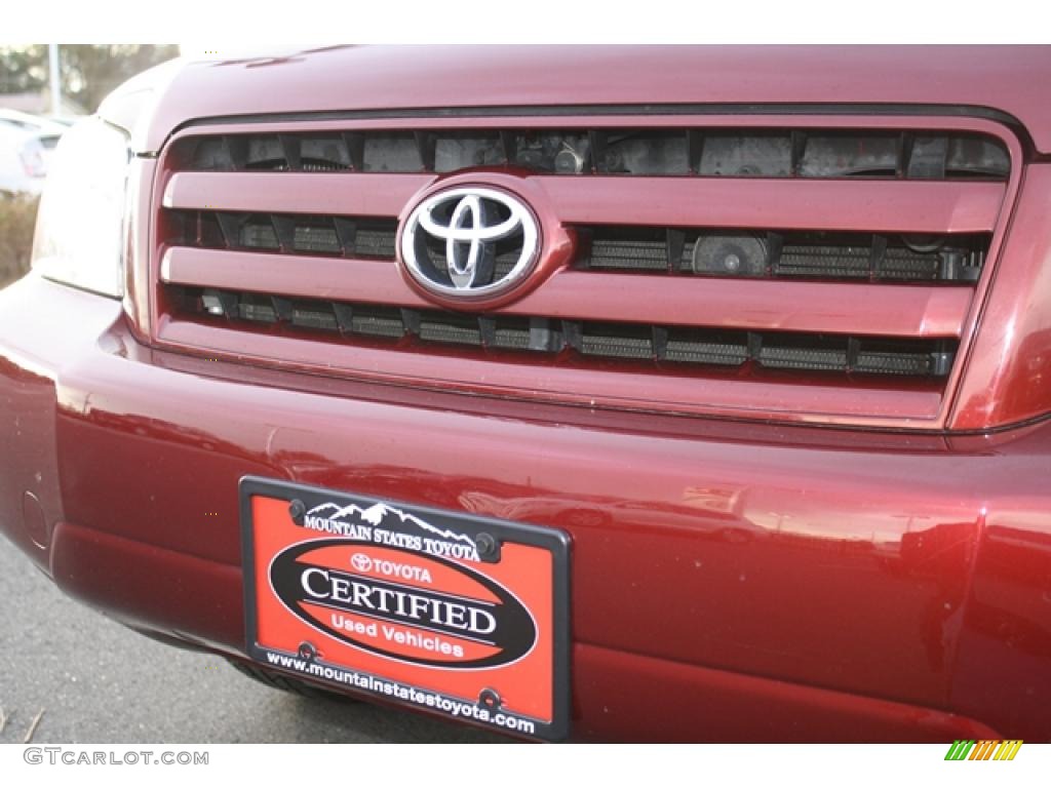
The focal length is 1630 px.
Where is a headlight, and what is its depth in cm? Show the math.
Pixel: (85, 210)
Endpoints: (79, 286), (93, 118)
Size in the image = sqrt((93 - 79)^2 + (286 - 118)^2) = 169 px
Actual size: about 20.3 cm
Distance from the camera = focal length * actual size / size in the image = 1630 * 20.3 / 169 = 195.8 cm
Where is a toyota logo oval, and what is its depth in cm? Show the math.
Pixel: (470, 242)
Endpoints: (401, 247), (539, 237)
Size in the image = sqrt((539 - 401)^2 + (247 - 237)^2) = 138 px
Actual size: about 13.3 cm
Distance from the camera = focal length * actual size / size in the image = 1630 * 13.3 / 138 = 157.1 cm
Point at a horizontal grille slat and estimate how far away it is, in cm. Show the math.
Pixel: (630, 198)
Endpoints: (170, 191), (997, 210)
Size in the image = sqrt((997 - 170)^2 + (210 - 191)^2) = 827 px
Actual size: about 75.7 cm
Distance from the camera = focal length * actual size / size in the image = 1630 * 75.7 / 827 = 149.2 cm
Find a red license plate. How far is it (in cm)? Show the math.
Pixel: (407, 603)
Endpoints: (244, 546), (566, 660)
Size in the image = sqrt((566 - 244)^2 + (660 - 546)^2) = 342 px
Actual size: about 33.1 cm
Distance from the camera = focal length * actual size / size in the image = 1630 * 33.1 / 342 = 157.8 cm
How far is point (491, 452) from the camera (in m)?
1.51
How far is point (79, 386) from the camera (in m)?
1.74
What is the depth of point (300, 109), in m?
1.70
